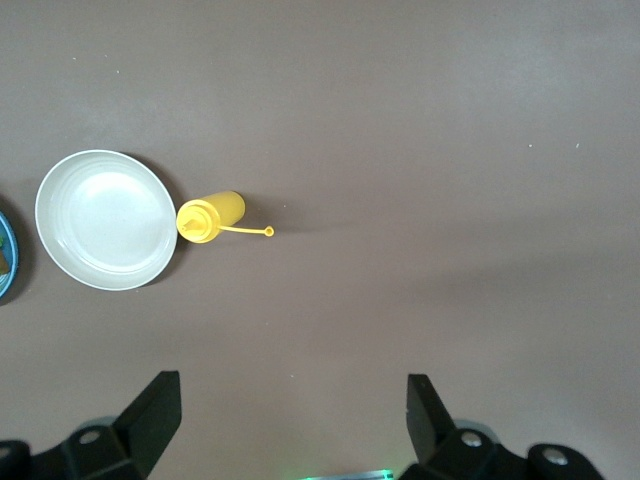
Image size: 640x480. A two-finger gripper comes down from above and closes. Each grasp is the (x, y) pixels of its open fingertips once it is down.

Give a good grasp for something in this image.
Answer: [[175, 202], [224, 241]]

